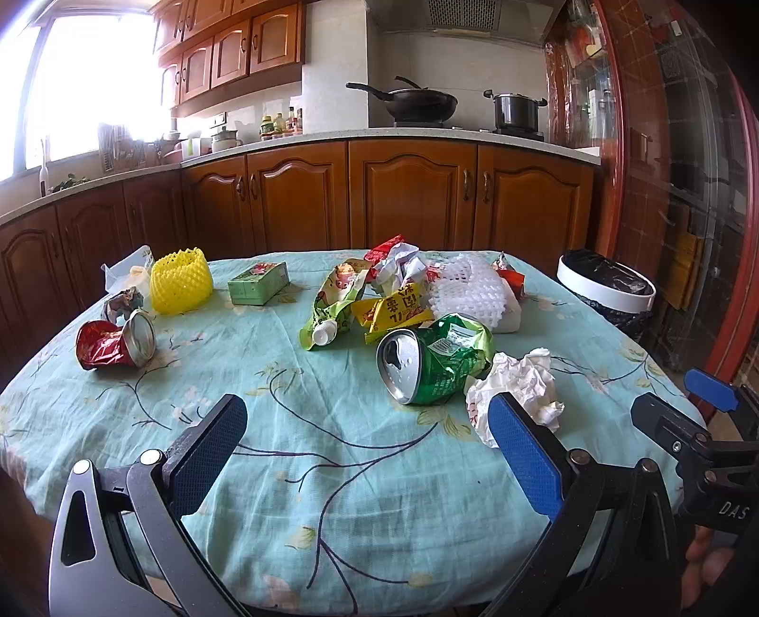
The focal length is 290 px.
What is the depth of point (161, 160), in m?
1.304
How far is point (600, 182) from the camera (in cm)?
75.6
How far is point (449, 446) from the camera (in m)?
0.166
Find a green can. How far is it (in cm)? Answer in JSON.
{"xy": [434, 366], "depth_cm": 18.3}
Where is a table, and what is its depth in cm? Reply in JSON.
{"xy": [332, 474], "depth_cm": 15.0}
